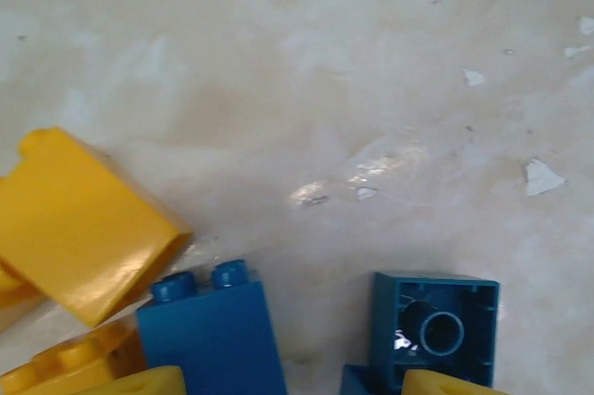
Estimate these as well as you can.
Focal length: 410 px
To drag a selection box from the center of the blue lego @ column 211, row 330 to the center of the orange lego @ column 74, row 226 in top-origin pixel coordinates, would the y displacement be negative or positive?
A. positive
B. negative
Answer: B
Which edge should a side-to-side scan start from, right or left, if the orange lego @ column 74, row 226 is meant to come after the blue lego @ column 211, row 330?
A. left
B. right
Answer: B
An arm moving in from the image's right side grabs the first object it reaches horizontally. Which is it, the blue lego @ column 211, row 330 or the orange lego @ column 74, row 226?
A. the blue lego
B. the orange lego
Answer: A
